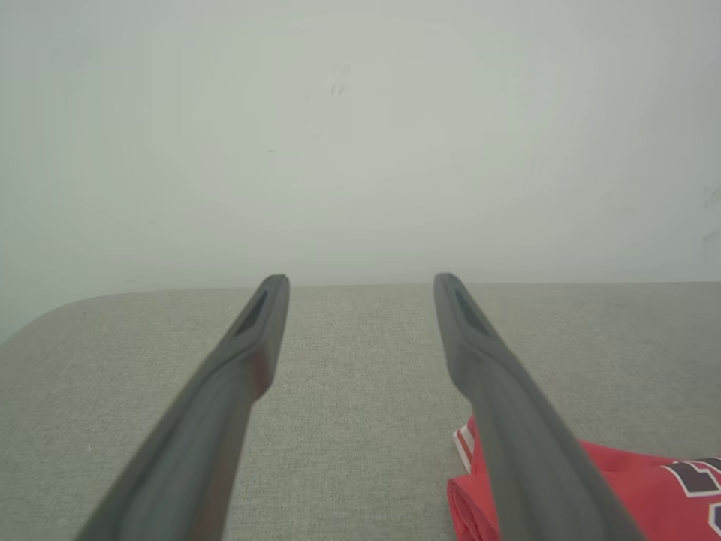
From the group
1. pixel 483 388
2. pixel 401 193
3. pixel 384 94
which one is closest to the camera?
pixel 483 388

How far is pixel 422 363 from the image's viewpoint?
0.36 m

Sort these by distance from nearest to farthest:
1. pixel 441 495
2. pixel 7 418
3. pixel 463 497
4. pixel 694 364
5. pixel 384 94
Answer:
1. pixel 463 497
2. pixel 441 495
3. pixel 7 418
4. pixel 694 364
5. pixel 384 94

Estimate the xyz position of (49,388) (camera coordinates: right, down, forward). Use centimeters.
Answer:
(-28.4, 10.8, 34.1)

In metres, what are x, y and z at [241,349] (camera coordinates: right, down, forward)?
(-0.024, 0.016, 0.075)

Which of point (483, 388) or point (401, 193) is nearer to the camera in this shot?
point (483, 388)

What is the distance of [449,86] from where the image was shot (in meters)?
0.56

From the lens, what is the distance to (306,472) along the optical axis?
0.853ft

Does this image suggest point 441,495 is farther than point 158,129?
No

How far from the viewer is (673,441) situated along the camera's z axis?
274 millimetres

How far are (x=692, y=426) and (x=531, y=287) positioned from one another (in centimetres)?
25.3

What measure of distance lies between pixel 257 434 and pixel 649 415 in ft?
1.05

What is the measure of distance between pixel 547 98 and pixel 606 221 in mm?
269

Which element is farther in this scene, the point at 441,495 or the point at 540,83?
the point at 540,83

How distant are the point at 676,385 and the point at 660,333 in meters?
0.10

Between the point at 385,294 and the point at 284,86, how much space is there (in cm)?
35.4

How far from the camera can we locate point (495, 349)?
77mm

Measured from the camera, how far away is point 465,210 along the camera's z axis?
2.145 ft

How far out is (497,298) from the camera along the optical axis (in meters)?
0.48

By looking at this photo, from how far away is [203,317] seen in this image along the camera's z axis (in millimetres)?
449

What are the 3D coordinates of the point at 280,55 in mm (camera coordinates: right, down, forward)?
(-120, -321, 541)

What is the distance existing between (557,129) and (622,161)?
14.5cm

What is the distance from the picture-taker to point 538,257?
0.70 meters
